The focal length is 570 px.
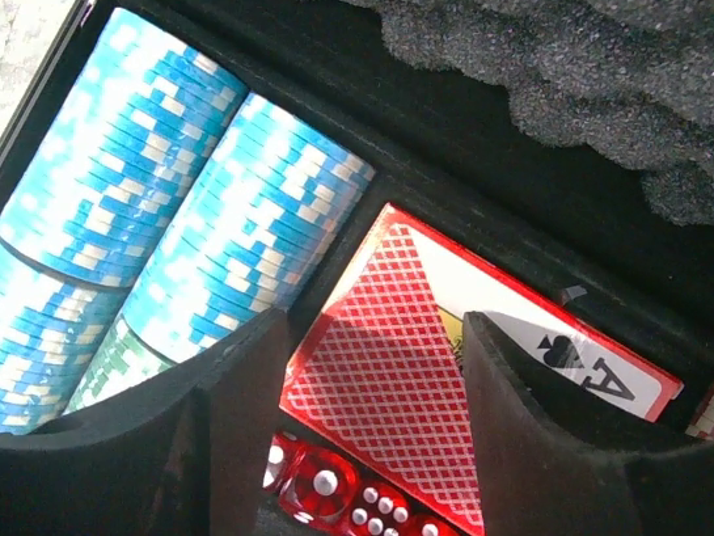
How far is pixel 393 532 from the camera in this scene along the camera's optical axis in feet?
0.518

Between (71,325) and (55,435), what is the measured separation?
9.7cm

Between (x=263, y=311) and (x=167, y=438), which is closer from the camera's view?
(x=167, y=438)

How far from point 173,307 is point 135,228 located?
2.7 centimetres

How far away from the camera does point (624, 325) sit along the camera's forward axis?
146 mm

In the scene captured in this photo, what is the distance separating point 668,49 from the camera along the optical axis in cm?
7.9

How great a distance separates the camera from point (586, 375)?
146mm

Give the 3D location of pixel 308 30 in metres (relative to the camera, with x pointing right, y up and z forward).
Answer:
(-0.012, 0.059, 0.142)

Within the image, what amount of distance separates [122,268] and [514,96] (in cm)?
11.2

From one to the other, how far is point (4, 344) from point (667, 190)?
0.169 meters

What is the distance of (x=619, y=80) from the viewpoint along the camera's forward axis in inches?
3.62

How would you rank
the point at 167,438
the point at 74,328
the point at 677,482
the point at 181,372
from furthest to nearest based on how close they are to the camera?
the point at 74,328, the point at 181,372, the point at 167,438, the point at 677,482

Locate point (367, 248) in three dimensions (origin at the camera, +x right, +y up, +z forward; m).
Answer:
(0.003, 0.005, 0.155)

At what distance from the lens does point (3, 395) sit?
15.9 centimetres

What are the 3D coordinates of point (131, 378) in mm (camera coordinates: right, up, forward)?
(-56, -27, 146)

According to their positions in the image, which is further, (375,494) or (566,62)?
(375,494)

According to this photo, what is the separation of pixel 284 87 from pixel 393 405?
0.089 m

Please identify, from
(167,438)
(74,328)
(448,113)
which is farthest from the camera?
(74,328)

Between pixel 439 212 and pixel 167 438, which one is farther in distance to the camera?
pixel 439 212

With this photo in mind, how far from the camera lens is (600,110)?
11.2cm

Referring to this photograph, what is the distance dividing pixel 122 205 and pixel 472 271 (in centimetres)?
9.4

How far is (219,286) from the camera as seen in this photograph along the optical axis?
14.3 cm

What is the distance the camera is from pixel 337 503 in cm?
15.9
